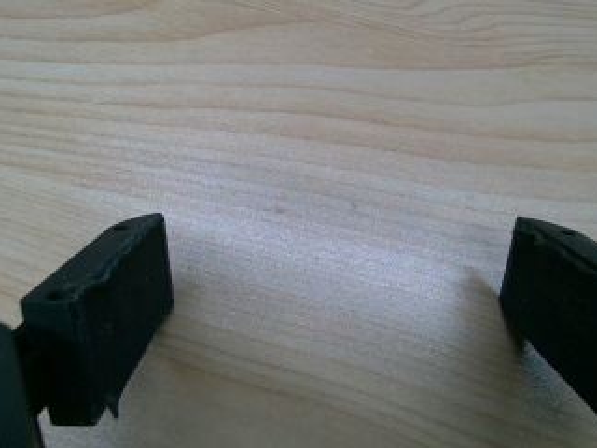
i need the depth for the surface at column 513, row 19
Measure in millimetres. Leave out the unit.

146

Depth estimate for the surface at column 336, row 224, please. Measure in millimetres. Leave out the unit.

109

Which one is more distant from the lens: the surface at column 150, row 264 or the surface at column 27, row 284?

surface at column 27, row 284

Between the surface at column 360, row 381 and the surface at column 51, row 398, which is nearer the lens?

surface at column 51, row 398

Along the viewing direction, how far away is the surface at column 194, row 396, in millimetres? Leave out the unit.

90

